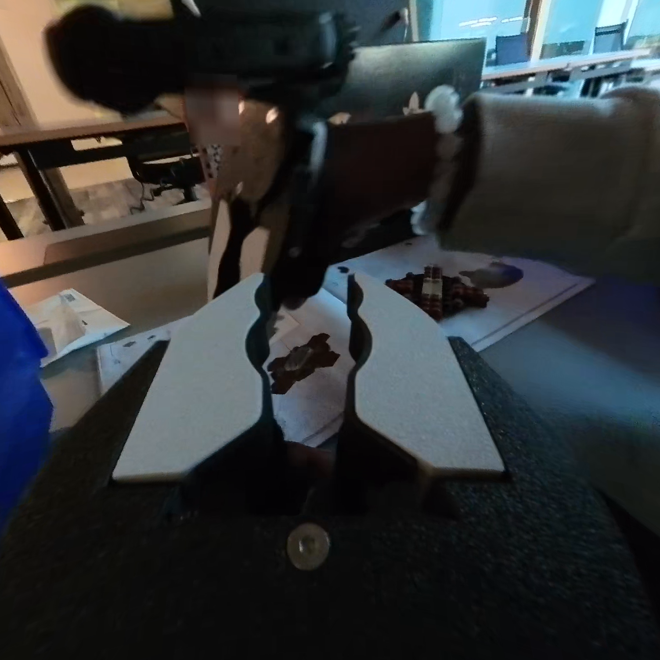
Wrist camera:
Out of point x=304, y=467 and point x=424, y=19, which one is the farther away?
1) point x=424, y=19 2) point x=304, y=467
Answer:
1
Estimate how far from the lens point x=340, y=128 is.
1) 17.3 cm 2) 25.3 cm
Answer:
1
How far is point x=402, y=214 away from point x=471, y=236?
1) 22.7 cm 2) 36.5 cm 3) 93.8 cm 4) 58.5 cm
Answer:
1
Estimate the distance from the camera to point x=471, y=236.
1) 12.5 cm 2) 18.7 cm
Answer:
2
Which is further into the scene, point x=506, y=9 or point x=402, y=214?
1) point x=506, y=9 2) point x=402, y=214
Answer:
1
Distance of point x=254, y=130 from the lens?
1) 31.9 cm 2) 16.4 cm
Answer:
2
